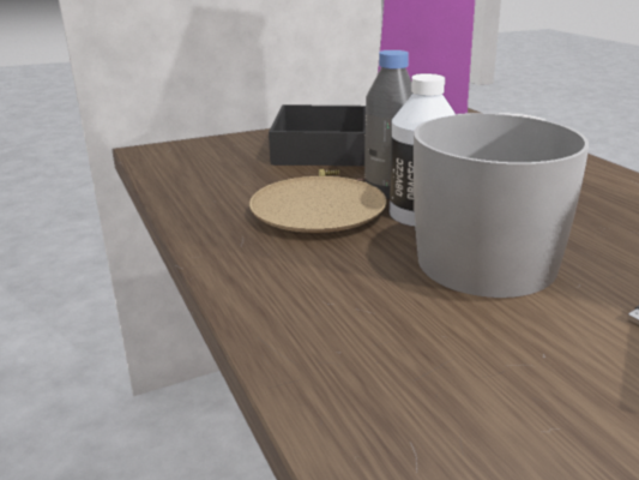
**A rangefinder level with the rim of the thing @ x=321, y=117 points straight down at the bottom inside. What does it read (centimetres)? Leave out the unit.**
3.8

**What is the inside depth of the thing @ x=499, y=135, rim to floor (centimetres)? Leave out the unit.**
11.2

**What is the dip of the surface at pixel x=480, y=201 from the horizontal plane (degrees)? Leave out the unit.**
88

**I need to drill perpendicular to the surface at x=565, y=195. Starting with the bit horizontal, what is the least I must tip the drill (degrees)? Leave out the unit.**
2

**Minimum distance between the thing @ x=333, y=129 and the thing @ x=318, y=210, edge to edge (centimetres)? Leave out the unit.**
7.4

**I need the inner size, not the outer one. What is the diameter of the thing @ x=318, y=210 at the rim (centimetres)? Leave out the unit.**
13.4

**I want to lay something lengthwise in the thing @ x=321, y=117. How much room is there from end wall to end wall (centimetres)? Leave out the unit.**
12.6

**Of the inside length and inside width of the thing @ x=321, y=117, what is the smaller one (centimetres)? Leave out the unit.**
11.0

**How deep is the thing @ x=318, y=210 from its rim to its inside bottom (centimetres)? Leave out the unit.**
1.0

